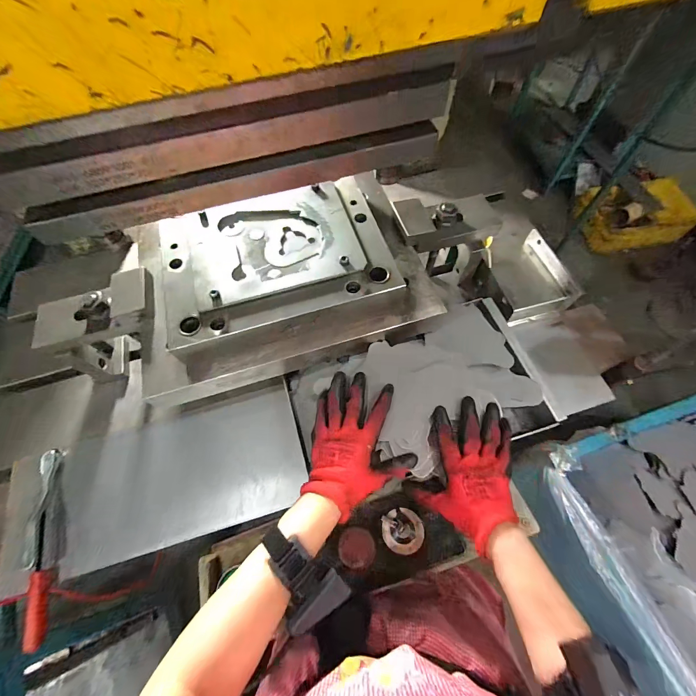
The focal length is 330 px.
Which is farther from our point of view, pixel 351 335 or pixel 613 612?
pixel 613 612

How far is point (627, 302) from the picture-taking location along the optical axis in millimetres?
1952

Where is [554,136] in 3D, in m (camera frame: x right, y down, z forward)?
(1.362, -1.397, 2.182)

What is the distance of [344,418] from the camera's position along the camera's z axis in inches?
16.74

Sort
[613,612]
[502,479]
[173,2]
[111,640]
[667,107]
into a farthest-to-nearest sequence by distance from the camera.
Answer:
1. [667,107]
2. [111,640]
3. [613,612]
4. [502,479]
5. [173,2]

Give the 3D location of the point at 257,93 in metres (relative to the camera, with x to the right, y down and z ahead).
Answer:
(-0.048, -0.136, 0.176)

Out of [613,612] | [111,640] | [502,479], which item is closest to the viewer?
[502,479]

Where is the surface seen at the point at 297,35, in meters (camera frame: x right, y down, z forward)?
(-0.018, -0.112, 0.118)

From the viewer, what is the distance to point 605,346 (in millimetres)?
642

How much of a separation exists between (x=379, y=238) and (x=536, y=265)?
387 millimetres

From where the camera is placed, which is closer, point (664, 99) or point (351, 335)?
point (351, 335)

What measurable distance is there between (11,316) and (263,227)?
0.64 meters

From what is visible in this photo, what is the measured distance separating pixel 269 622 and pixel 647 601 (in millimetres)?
922

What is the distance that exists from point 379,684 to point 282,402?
387mm

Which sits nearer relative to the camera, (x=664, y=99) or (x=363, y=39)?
(x=363, y=39)

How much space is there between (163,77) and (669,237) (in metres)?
2.80

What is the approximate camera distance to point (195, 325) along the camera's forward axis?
0.43m

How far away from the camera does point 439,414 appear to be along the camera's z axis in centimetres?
44.9

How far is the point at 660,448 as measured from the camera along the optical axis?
3.110ft

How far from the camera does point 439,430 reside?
1.450 feet

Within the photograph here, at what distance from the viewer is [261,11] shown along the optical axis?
0.363 ft

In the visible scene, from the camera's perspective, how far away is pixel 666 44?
1.15 m
